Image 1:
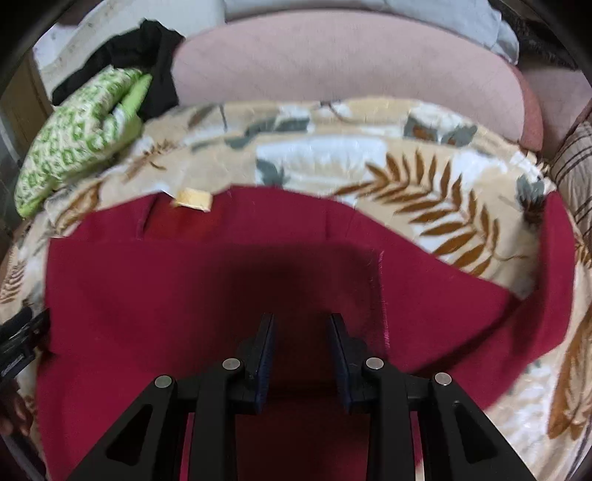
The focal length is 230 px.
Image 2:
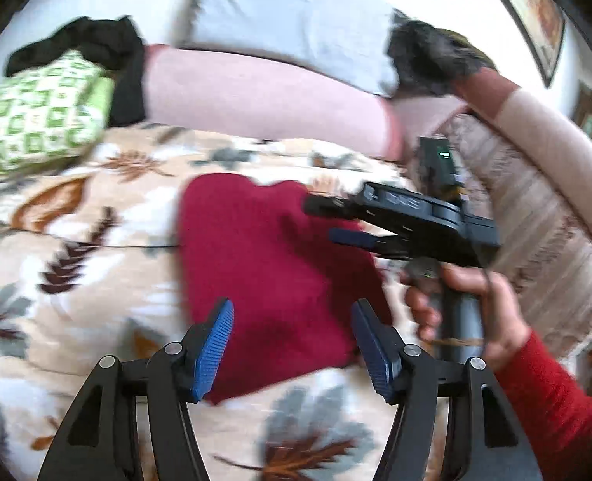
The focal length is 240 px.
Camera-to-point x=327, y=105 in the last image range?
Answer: 508 millimeters.
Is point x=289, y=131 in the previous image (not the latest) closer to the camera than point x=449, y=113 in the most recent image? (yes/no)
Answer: Yes.
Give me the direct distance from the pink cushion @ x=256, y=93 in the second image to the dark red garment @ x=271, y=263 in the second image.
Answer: 392 millimeters.
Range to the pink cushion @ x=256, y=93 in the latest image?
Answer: 435 millimeters.
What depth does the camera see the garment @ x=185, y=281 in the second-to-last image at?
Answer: 146 millimeters.
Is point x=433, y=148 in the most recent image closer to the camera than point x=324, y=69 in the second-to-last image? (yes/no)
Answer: Yes.
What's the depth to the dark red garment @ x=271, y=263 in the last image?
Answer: 244 millimeters.
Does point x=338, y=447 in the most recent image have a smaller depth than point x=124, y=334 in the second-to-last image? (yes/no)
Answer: No.
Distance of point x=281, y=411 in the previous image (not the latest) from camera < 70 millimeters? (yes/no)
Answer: No.
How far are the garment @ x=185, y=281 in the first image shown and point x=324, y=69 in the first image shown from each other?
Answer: 321 millimeters.
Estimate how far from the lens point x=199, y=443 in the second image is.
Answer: 135 millimeters.
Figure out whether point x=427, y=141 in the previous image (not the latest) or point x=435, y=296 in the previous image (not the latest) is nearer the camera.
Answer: Point x=435, y=296 in the previous image (not the latest).
